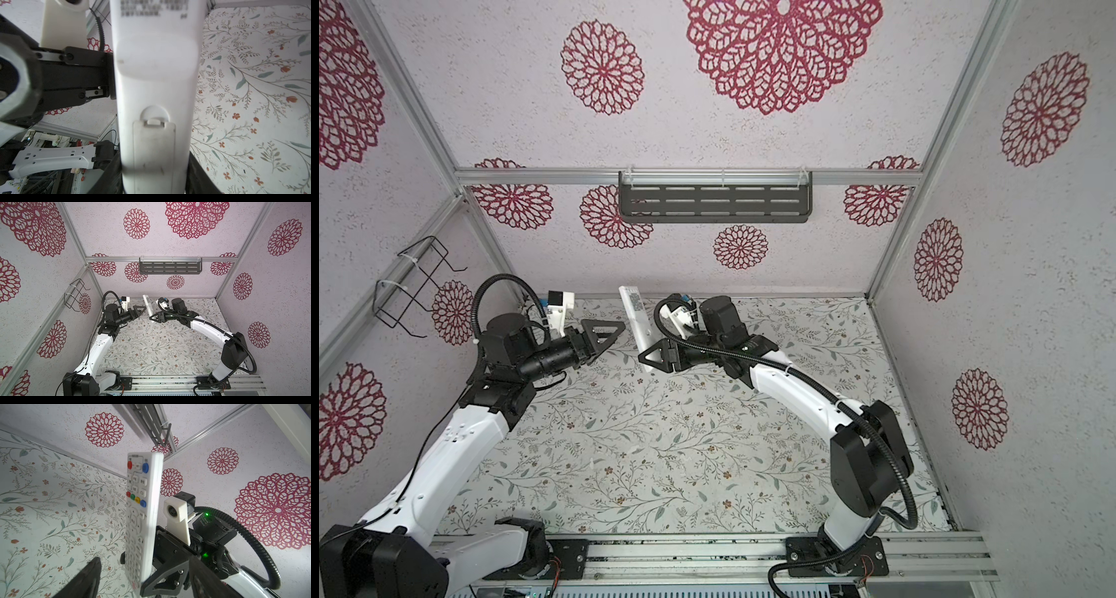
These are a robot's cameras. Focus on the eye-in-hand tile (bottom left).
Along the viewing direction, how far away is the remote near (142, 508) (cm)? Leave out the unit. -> 11.5
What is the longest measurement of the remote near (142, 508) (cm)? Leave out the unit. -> 15.1
